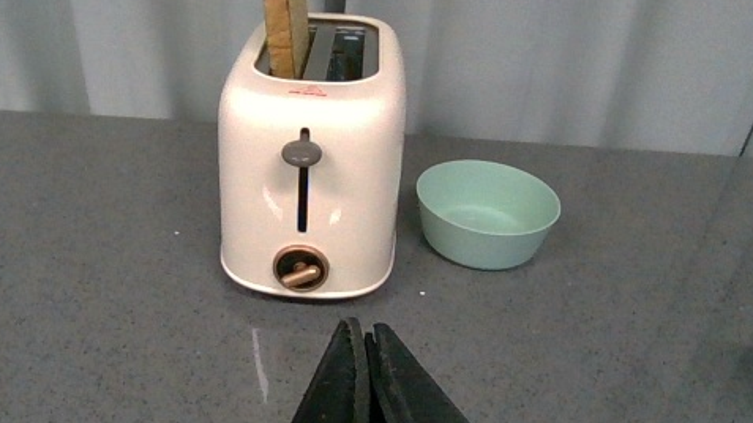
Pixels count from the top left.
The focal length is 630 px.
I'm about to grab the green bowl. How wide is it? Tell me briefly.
Maybe 11 centimeters.
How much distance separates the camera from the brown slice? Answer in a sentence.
The camera is 43 centimeters from the brown slice.
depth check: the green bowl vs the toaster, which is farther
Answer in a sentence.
The green bowl is deeper.
